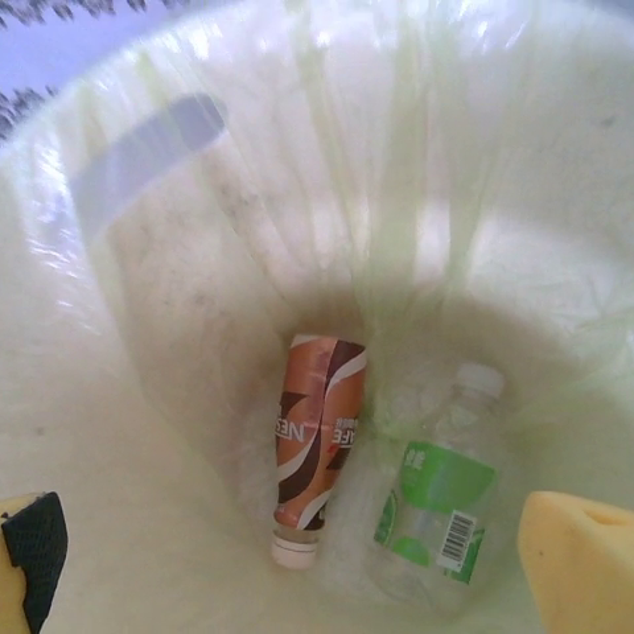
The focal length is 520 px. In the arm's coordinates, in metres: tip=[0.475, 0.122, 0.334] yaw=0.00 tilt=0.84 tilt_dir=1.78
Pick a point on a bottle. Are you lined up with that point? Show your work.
Bottle: pixel (436, 481)
Spot straight below the gripper: (384, 521)
Gap right in the image ≈ 0.038 m
Gap up in the image ≈ 0.025 m
Image right, in the arm's axes = (cos(yaw), sin(yaw)) = (cos(0.00), sin(0.00)) = (1.000, 0.000)
Image up, in the arm's axes = (-sin(yaw), cos(yaw)) = (0.000, 1.000)
Move = gap right × image right + gap up × image up = 0.038 × (1.000, 0.000) + 0.025 × (0.000, 1.000) = (0.038, 0.025) m
New position = tip + move = (0.475, 0.122) + (0.038, 0.025) = (0.513, 0.147) m
Length of the move = √(0.038² + 0.025²) = 0.045 m
Lined up (within 0.02 m)? 0.045 ≥ 0.02, so no
